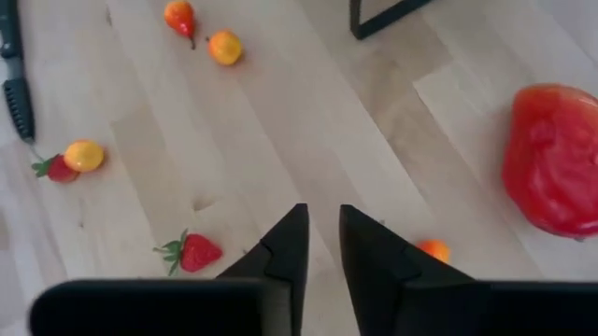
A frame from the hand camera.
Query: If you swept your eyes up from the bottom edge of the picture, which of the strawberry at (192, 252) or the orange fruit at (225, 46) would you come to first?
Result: the strawberry
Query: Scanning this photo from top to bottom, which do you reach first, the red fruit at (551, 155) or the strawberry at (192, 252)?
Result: the red fruit
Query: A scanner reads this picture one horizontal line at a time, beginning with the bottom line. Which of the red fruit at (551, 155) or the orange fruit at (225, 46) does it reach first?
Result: the red fruit
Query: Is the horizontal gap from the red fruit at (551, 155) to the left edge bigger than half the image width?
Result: yes
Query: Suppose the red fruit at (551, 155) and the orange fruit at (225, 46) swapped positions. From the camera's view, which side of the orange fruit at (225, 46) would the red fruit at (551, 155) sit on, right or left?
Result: left
